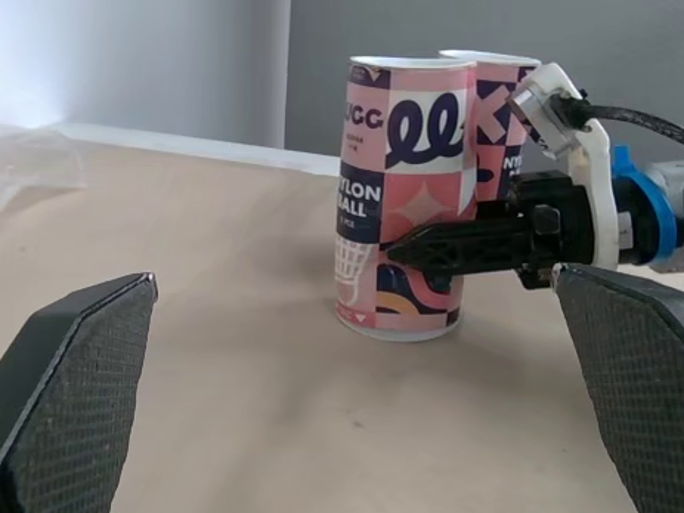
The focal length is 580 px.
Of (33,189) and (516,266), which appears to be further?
(33,189)

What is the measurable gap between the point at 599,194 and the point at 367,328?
0.138 meters

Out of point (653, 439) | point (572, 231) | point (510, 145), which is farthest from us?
point (510, 145)

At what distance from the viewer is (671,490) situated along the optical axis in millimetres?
73

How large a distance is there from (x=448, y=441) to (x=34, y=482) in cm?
21.5

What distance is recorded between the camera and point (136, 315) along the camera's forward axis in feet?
0.302

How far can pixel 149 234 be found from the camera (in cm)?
42.8

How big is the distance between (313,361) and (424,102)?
0.459ft

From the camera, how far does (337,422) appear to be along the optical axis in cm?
25.9

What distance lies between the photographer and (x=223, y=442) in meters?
0.241

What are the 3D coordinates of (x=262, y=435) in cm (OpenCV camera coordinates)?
(-3.4, 7.5, 24.7)

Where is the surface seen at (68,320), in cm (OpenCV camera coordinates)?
(-3.5, 0.8, 7.4)

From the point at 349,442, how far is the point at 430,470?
35 millimetres

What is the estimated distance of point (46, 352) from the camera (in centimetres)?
6.8

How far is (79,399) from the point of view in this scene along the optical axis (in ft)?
0.232

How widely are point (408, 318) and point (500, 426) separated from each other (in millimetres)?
78

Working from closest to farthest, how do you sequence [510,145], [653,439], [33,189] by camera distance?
[653,439] → [510,145] → [33,189]

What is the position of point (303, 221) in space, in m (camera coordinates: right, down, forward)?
(-0.031, -0.029, 0.475)

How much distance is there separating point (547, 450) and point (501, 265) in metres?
0.094

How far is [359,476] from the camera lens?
230 millimetres

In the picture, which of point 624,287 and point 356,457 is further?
point 356,457

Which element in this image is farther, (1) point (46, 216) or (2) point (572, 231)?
(1) point (46, 216)

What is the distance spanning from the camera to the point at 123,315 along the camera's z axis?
8.7 cm
